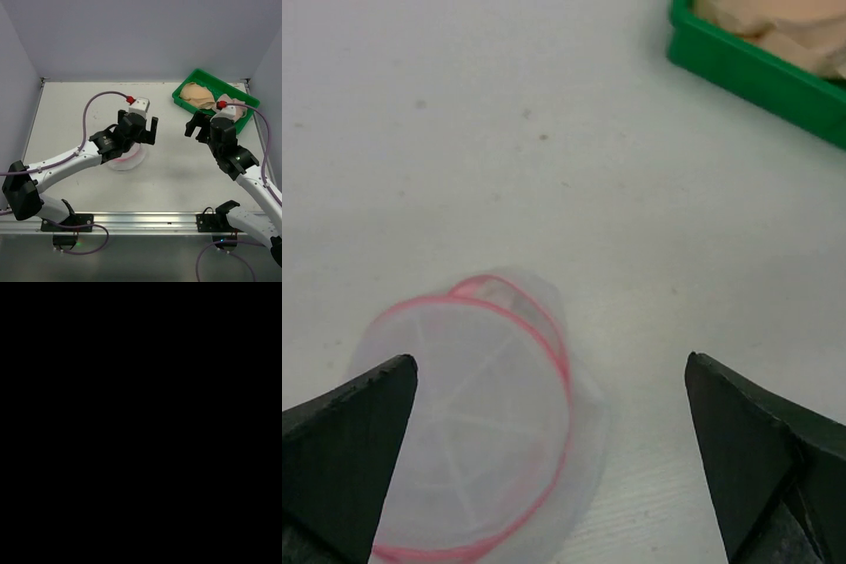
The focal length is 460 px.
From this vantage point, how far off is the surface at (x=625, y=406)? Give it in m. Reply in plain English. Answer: Maybe 0.352 m.
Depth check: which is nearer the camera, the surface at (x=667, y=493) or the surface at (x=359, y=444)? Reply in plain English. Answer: The surface at (x=359, y=444), it seems.
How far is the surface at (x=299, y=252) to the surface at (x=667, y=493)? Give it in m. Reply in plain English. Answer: Estimated: 0.333 m.
